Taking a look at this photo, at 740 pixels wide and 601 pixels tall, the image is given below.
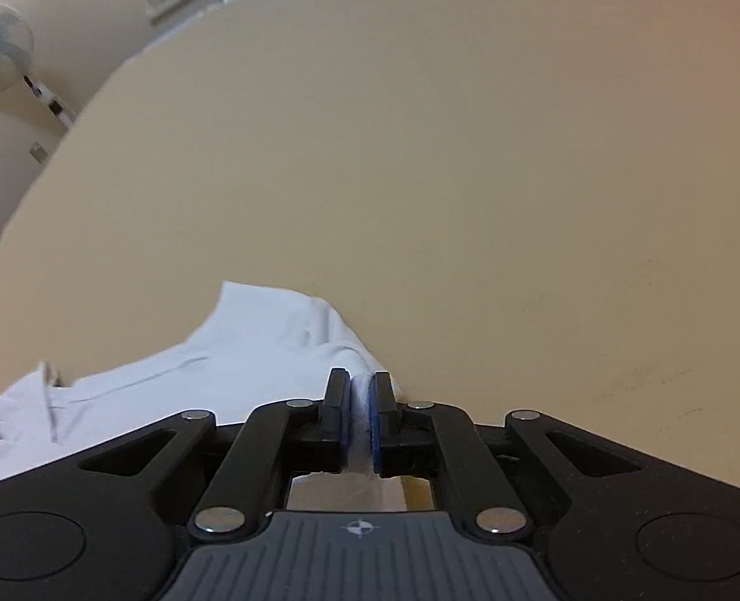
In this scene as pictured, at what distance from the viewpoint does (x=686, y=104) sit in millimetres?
306

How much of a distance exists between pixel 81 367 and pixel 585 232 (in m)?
0.454

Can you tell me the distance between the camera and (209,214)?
0.471 metres

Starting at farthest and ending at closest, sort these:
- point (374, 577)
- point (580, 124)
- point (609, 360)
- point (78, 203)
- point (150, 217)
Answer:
point (78, 203) → point (150, 217) → point (580, 124) → point (609, 360) → point (374, 577)

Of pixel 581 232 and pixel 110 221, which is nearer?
pixel 581 232

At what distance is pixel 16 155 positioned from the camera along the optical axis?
180.7cm

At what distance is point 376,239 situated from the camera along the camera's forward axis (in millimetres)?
352

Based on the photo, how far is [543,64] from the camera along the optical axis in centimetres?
40.7

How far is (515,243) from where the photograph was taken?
0.298 metres

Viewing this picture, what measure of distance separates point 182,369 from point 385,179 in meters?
0.221

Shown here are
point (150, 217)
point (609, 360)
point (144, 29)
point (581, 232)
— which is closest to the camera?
point (609, 360)

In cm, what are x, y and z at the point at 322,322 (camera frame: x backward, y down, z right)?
(-29.1, 1.3, -2.9)

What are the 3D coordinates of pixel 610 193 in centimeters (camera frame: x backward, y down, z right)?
(-29.0, -7.0, 16.3)

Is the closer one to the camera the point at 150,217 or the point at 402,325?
the point at 402,325

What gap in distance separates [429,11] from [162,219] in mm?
455

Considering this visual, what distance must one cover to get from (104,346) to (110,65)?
2139mm

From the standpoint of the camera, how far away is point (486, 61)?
0.447m

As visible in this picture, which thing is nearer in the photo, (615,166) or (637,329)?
(637,329)

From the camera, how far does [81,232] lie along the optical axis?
617 mm

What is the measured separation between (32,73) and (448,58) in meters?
2.200

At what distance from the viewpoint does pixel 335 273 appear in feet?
1.142

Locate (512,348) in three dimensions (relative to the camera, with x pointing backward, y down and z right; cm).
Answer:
(-25.7, 2.7, 7.9)

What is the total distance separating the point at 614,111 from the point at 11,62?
91.49 inches
